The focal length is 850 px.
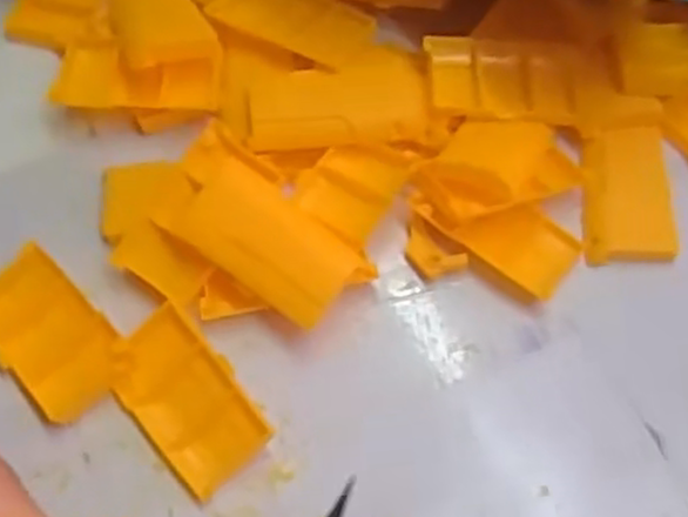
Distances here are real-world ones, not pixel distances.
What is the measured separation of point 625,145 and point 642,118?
1.5 cm

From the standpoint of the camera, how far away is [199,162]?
33.3cm

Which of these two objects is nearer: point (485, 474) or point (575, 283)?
point (485, 474)

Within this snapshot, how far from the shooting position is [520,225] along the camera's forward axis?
0.337 m

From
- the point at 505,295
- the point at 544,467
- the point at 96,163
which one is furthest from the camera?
the point at 96,163

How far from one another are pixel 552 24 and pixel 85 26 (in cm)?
20.4

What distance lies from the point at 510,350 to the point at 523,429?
1.25 inches

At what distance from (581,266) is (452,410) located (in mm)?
80

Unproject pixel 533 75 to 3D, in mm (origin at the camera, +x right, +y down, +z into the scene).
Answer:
(79, -76, 353)

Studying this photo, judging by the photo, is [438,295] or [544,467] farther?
[438,295]

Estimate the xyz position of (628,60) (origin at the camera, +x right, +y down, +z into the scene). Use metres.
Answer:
(0.122, -0.085, 0.362)

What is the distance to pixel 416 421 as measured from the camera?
12.02 inches

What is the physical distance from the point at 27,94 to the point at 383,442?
21.7 cm

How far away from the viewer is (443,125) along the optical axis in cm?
35.3

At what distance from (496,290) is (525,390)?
42 millimetres

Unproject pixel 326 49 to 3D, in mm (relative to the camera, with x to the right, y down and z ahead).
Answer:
(-7, -87, 364)

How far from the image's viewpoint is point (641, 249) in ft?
1.082

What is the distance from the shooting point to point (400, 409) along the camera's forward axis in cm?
30.8

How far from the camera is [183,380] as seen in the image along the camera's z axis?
0.307 metres

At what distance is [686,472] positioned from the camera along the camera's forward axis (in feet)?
0.951

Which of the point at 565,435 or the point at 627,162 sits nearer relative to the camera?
the point at 565,435

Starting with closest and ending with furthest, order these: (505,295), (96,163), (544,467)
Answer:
(544,467) → (505,295) → (96,163)

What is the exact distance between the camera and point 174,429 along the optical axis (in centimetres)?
30.1
